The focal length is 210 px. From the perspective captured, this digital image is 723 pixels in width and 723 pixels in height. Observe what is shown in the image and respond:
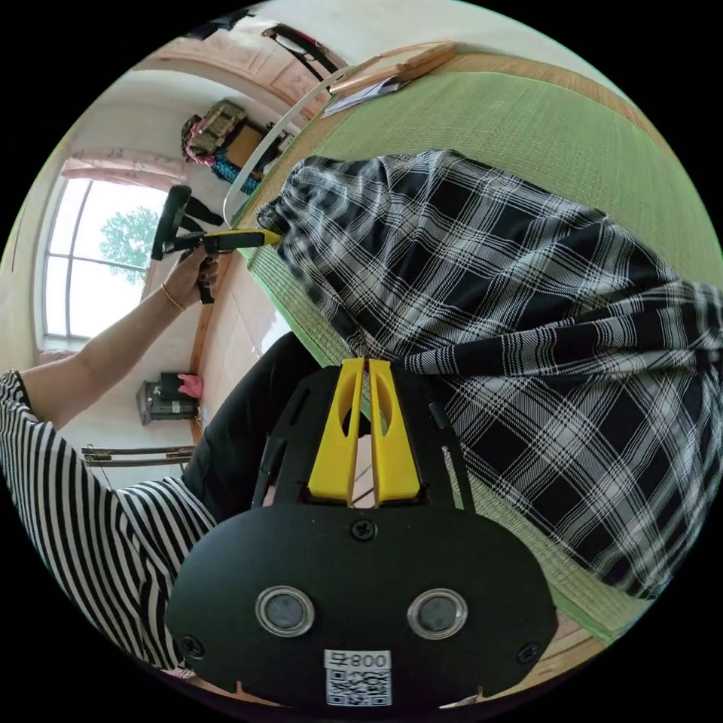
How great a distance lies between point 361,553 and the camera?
39mm

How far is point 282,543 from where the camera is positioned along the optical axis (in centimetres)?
3.9

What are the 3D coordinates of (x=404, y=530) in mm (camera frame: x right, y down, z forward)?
(10, 41, 44)

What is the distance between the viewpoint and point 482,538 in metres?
0.040

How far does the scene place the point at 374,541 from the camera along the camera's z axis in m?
0.042

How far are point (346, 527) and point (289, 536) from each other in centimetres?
1.5

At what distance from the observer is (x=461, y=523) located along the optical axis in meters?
0.045

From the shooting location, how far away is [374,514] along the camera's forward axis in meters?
0.048

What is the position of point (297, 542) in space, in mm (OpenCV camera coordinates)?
(-16, 43, 40)

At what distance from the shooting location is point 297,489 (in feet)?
0.190

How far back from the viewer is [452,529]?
43 millimetres

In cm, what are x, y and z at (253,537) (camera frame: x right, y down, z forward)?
(-2.8, 4.3, 3.9)

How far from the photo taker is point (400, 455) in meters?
0.070

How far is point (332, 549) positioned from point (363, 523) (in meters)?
0.010
